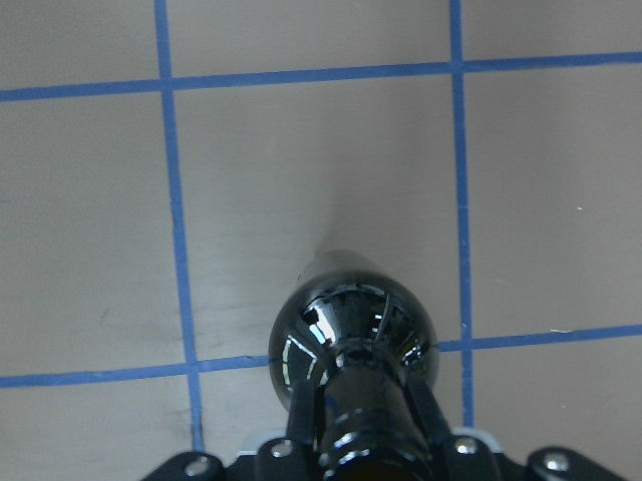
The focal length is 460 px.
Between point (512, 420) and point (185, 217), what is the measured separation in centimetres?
34.0

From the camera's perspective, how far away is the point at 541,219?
40.2 cm

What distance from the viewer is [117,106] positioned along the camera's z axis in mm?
379

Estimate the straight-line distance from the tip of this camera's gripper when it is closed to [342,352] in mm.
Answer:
20

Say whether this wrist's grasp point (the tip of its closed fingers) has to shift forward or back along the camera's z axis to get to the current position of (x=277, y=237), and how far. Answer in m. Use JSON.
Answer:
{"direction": "forward", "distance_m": 0.234}

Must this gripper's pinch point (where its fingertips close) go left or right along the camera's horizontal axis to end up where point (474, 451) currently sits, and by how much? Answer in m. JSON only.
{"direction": "right", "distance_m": 0.024}

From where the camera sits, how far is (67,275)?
39.0 centimetres

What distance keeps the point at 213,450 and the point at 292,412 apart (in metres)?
0.318

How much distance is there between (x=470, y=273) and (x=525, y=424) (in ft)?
0.490

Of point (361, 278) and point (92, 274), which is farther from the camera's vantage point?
point (92, 274)

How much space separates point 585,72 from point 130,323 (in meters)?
0.441

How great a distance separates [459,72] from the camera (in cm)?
38.7

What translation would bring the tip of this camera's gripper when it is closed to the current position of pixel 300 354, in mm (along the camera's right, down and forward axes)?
(-22, -14, 21)

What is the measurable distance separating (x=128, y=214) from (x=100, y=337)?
0.355ft

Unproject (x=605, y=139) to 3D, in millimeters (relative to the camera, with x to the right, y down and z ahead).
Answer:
(241, -86, 398)

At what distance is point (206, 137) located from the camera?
1.261 feet

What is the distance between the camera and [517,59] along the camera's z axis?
38.8cm

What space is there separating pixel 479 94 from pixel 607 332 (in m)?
0.240

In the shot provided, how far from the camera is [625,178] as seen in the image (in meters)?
0.402

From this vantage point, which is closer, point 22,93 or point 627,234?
point 22,93

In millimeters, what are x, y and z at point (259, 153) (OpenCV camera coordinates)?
(-55, -72, 387)

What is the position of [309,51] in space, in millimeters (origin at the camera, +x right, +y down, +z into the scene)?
(-13, -155, 381)

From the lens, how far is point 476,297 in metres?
0.406

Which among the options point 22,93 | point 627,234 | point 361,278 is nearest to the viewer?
point 361,278

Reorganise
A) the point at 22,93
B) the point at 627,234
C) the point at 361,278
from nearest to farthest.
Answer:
the point at 361,278
the point at 22,93
the point at 627,234

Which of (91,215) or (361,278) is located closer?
(361,278)

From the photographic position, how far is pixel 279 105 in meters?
0.384
